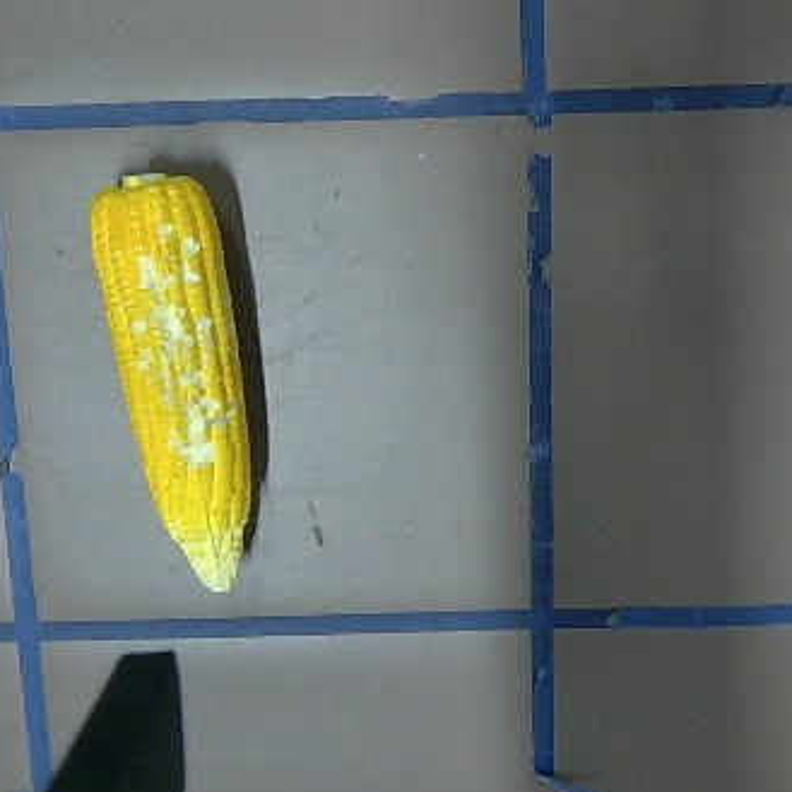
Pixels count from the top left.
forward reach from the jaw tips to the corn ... 11.8 inches
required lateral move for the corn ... left
